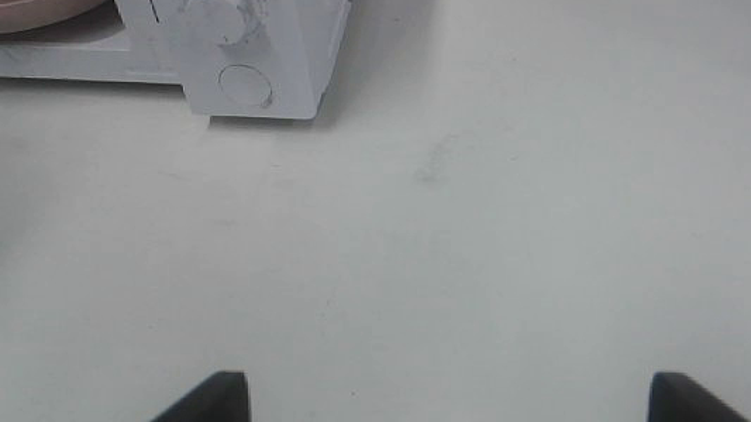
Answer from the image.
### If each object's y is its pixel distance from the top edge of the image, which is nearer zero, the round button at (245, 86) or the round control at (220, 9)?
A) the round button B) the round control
B

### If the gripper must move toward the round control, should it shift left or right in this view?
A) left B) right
A

